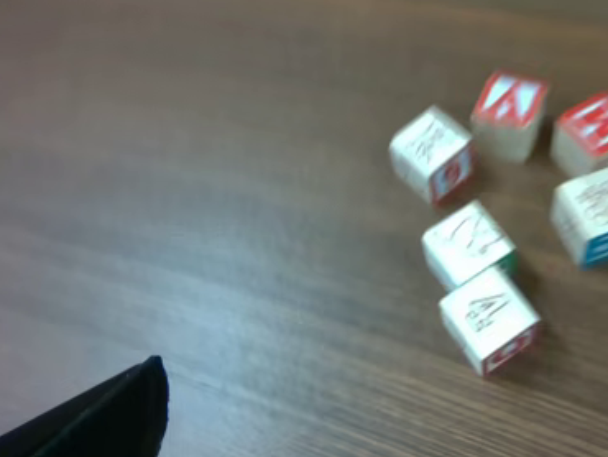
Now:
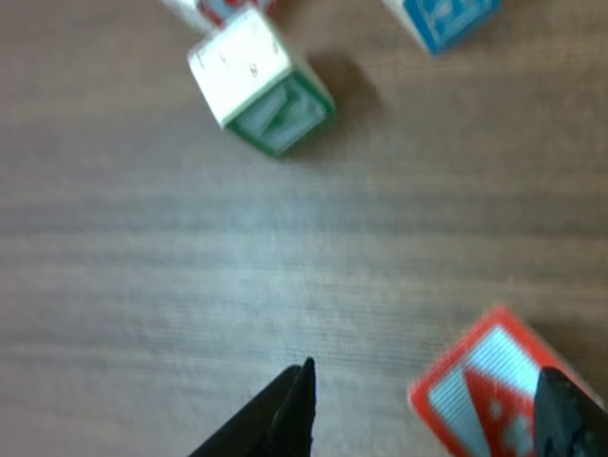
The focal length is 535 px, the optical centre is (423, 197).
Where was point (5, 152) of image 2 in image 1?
[209, 209]
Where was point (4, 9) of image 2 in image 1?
[226, 89]
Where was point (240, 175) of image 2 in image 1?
[417, 303]
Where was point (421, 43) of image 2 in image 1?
[577, 258]
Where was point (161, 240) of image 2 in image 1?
[342, 332]
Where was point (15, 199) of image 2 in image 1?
[212, 252]
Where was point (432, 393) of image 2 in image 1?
out of view
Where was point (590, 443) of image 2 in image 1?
on the gripper
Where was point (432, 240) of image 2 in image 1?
[561, 404]
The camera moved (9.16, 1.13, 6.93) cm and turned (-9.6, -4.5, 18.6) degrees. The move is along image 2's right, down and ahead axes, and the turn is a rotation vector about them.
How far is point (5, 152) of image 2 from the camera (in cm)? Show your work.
In image 1: (209, 209)
Lens distortion: small
With the camera's turn undone = (209, 209) rotated by (9.6, 4.5, -18.6) degrees = (256, 181)
Parallax in x = 256 - 5 = 251 px
Pixels from centre = 256 - 423 = -167 px
Depth = (focal length · move right - pixels from centre · move ahead) / parallax = (535 · 9.16 - (-167) · 6.93) / 251 = (4900.6 - (-1157.31)) / 251 = 6057.91 / 251 = 24.1 cm
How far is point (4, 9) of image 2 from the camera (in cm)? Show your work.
In image 1: (226, 89)
Lens distortion: too large to triangulate
Depth by eye ≈ 27.6 cm
